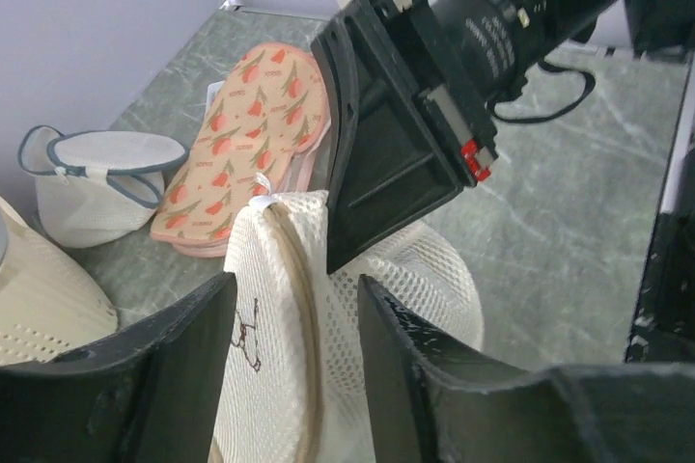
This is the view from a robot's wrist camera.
Measured from the camera, the lid located at (248, 333) is 8.0 inches away.
The left/right displacement of the lid located at (248, 333) relative to the tool tip is 1.0 inches to the left.
